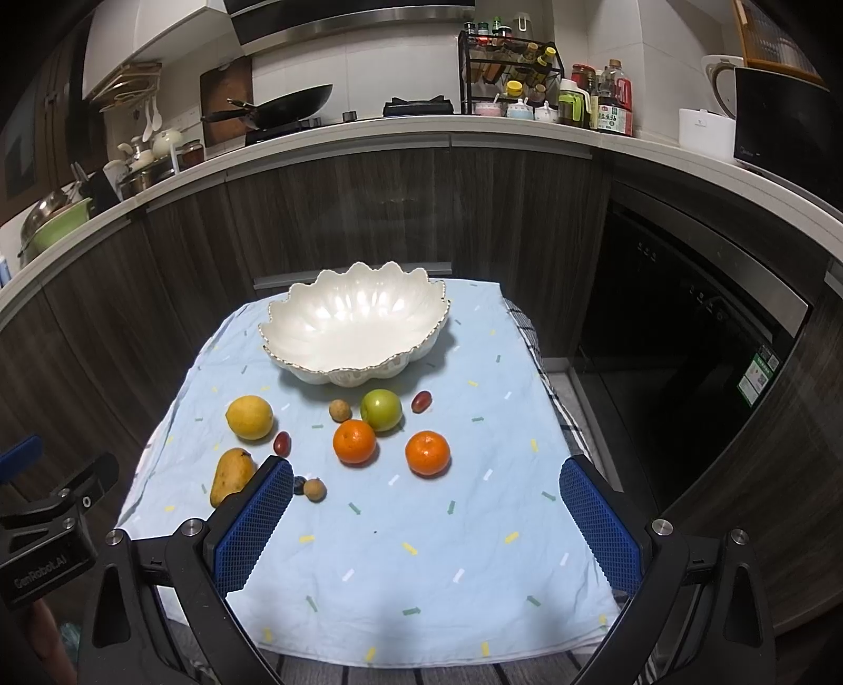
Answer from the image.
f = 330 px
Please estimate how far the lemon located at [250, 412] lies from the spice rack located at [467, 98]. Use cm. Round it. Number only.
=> 105
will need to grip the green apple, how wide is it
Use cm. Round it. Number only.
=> 5
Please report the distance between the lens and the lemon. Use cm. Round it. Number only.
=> 33
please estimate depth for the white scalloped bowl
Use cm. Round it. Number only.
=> 52
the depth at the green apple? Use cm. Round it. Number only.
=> 34
